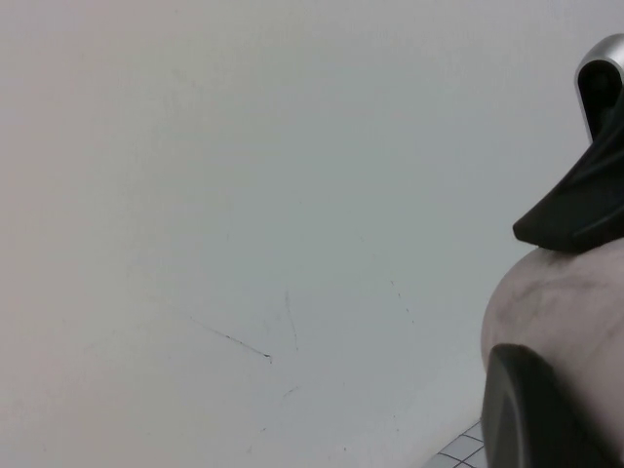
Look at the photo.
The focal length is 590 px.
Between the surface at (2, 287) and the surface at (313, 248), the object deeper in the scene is the surface at (313, 248).
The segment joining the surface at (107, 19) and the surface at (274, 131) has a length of 13 cm.
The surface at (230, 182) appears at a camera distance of 43 cm.
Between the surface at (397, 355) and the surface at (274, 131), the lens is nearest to the surface at (274, 131).
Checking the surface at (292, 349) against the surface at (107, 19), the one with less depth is the surface at (107, 19).
